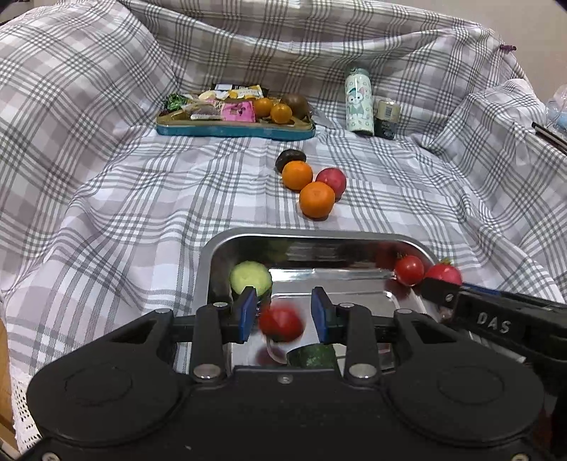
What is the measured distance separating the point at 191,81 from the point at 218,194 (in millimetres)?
415

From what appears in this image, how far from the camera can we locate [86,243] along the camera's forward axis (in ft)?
0.57

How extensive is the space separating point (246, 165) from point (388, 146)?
320mm

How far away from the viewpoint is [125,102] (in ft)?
1.22

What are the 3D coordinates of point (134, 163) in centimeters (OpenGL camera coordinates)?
(-21.9, 9.8, -32.8)

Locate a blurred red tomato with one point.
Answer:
(280, 323)

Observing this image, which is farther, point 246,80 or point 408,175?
point 246,80

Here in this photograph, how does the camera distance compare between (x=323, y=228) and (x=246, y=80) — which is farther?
(x=246, y=80)

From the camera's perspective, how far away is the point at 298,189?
1.108ft

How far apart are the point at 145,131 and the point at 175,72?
0.22 m

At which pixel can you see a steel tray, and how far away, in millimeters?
(247,236), 252 millimeters

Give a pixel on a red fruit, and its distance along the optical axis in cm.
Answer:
(331, 179), 32.2 cm

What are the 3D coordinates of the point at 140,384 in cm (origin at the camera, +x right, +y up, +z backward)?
(-3.5, -3.7, -4.9)

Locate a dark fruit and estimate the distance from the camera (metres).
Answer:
[291,159], 0.349 metres

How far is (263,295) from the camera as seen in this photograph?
0.20 meters

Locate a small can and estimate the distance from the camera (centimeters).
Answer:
(386, 118), 54.8 centimeters

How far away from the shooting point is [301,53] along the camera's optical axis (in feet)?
1.61

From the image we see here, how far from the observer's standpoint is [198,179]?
327 mm

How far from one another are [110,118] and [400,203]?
489mm

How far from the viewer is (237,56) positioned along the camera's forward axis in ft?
1.66

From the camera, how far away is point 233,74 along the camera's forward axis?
1.815 ft

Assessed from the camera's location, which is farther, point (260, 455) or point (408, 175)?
point (408, 175)

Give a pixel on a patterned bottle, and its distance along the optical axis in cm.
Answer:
(360, 101), 52.8 cm
